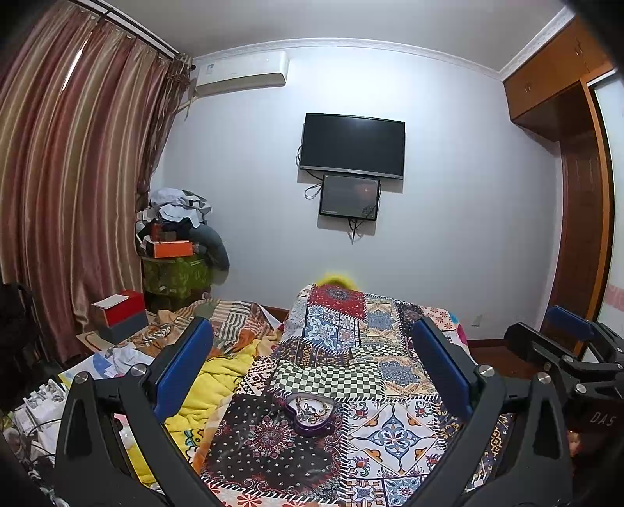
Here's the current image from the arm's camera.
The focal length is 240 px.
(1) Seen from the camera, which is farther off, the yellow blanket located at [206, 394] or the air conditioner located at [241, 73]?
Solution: air conditioner
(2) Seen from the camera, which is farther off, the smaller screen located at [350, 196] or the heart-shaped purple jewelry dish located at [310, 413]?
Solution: smaller screen
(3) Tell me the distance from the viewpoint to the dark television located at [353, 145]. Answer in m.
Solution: 1.545
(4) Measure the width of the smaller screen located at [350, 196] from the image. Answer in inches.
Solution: 15.9
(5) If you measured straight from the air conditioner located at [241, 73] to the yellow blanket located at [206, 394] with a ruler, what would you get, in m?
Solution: 2.111
